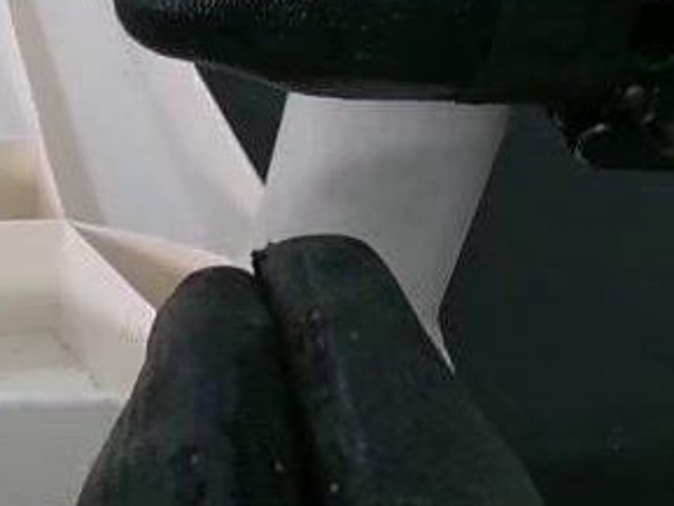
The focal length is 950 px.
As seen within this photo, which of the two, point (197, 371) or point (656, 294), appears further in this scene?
point (656, 294)

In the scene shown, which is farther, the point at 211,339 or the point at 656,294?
the point at 656,294

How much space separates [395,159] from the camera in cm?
15.2

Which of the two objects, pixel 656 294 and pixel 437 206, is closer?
pixel 437 206

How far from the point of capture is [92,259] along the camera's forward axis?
0.18 meters

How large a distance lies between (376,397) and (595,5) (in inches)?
2.49

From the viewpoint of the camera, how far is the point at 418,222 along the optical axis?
0.530 feet

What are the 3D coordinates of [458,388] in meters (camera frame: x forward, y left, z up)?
(0.073, -0.009, -0.010)

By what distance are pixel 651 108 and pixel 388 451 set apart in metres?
0.08

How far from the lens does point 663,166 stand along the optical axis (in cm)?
13.2

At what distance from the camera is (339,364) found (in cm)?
7.2

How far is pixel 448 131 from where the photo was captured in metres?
0.15

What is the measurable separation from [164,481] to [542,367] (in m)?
0.21

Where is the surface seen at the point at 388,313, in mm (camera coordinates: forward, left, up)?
(80, -4, -5)

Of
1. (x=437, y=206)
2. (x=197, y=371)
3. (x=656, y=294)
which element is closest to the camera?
(x=197, y=371)

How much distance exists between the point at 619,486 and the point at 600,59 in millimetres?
146

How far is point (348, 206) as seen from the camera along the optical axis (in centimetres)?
15.8

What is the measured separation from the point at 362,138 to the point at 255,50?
0.04 metres

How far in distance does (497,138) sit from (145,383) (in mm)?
99

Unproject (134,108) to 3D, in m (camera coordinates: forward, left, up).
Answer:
(0.297, 0.064, 0.046)

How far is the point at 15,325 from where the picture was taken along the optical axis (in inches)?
7.56

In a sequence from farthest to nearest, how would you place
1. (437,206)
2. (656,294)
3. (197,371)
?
(656,294) → (437,206) → (197,371)

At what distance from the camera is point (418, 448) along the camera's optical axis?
0.212 ft
